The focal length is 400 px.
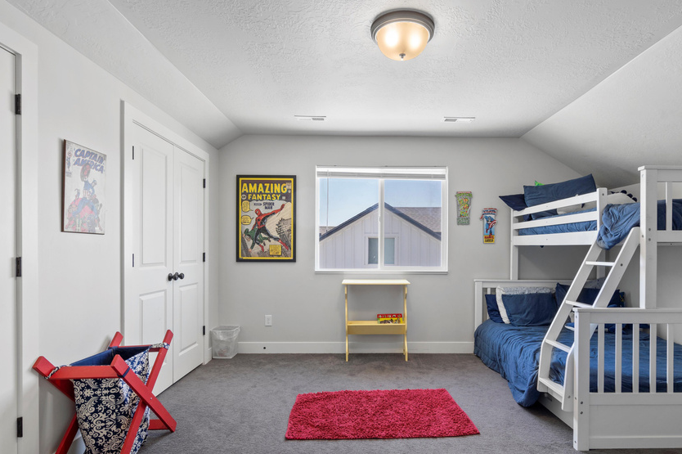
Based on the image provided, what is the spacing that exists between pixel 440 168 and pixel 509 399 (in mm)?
2395

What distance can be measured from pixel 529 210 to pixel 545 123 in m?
0.81

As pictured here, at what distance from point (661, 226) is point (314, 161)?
121 inches

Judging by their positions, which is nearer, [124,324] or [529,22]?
[529,22]

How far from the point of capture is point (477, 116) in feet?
11.6

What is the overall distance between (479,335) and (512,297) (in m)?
0.51

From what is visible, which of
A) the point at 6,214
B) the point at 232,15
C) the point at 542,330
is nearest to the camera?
the point at 6,214

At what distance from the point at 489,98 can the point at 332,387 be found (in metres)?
2.62

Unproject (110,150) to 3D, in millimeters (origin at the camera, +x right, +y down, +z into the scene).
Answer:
(-1382, -454, 2524)

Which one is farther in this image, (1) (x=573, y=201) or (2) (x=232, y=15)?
(1) (x=573, y=201)

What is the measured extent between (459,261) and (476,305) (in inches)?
19.5

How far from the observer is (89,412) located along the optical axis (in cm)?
197

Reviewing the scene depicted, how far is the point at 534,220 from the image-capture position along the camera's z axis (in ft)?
12.0

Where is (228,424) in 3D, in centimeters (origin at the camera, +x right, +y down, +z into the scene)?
(-70, 125, 250)

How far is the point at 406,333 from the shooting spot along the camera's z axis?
3.87 meters

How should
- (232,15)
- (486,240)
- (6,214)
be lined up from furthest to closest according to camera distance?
(486,240)
(232,15)
(6,214)

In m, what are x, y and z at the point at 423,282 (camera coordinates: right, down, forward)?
(0.89, 0.60, 4.17)

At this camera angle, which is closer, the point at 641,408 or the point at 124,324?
the point at 641,408

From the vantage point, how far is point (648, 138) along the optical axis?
2.96 meters

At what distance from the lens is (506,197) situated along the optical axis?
3.90 metres

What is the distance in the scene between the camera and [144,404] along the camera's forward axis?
2.06m

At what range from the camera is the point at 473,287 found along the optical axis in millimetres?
4126

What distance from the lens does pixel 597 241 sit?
2628 mm
